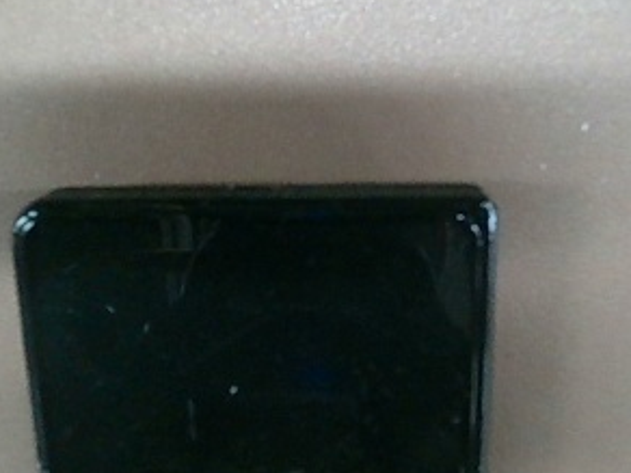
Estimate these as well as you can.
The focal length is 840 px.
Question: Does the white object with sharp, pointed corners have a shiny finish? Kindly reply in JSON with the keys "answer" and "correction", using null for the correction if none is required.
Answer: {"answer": "The visible object does have a shiny finish.", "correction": "The object is black rather than white, and its visible corners are rounded rather than sharp."}

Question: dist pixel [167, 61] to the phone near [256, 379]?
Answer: ~2.0 in

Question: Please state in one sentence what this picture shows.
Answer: The picture shows a glossy black object with rounded corners, partly cut off by the bottom edge of the frame, against a plain greyish-brown surface.

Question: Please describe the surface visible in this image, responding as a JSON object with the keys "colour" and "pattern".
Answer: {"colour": "greyish brown", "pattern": "plain"}

